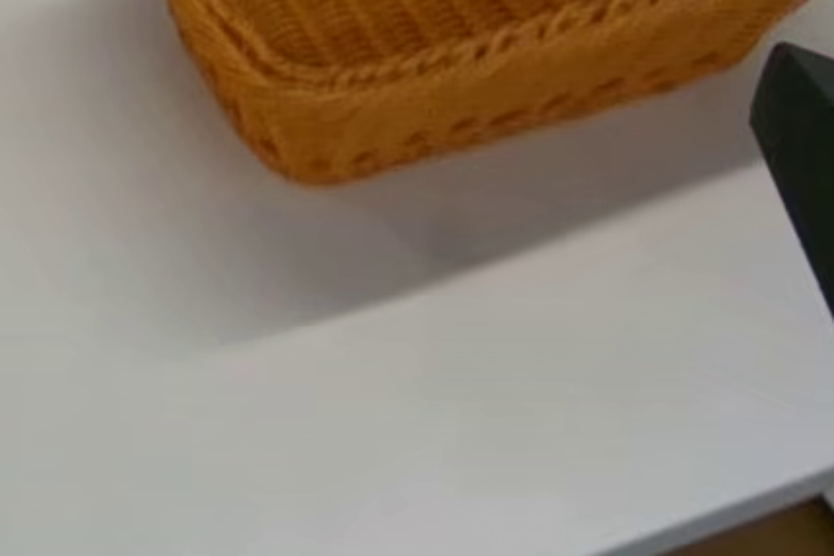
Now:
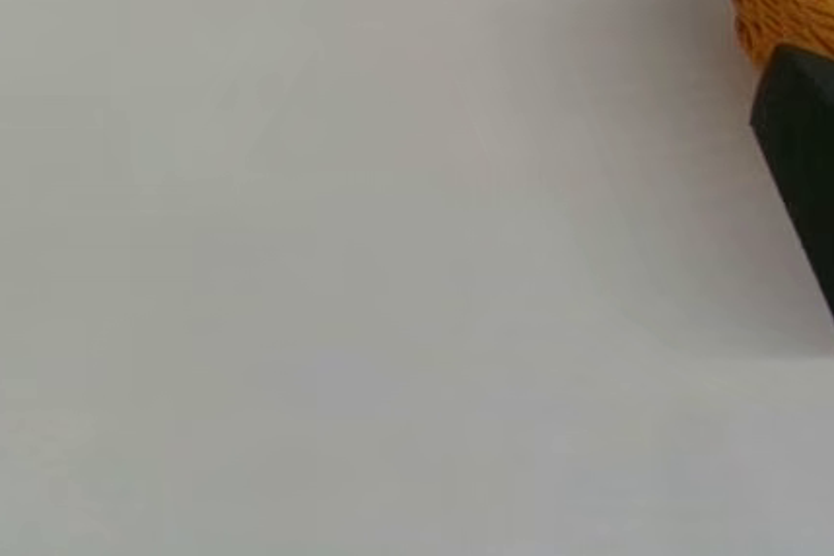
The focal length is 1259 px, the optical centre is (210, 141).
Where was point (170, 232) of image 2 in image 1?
out of view
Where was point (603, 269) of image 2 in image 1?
[95, 293]
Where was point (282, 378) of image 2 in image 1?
out of view
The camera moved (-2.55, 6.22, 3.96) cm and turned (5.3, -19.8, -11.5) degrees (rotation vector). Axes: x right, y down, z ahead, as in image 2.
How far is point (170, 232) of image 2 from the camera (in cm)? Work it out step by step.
In image 1: out of view, so can't triangulate
Depth by eye ~ 42.0 cm
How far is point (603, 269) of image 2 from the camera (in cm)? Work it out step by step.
In image 1: (95, 293)
Lens distortion: small
With the camera's turn undone = (95, 293) rotated by (-5.3, 19.8, 11.5) degrees = (494, 436)
Disparity in y = 436 - 269 = 167 px
Pixels from centre = 436 - 141 = 295 px
Depth = (focal length * move down - pixels from centre * move ahead) / disparity = (1259 * 6.22 - 295 * 3.96) / 167 = (7830.98 - 1168.2) / 167 = 6662.78 / 167 = 39.9 cm
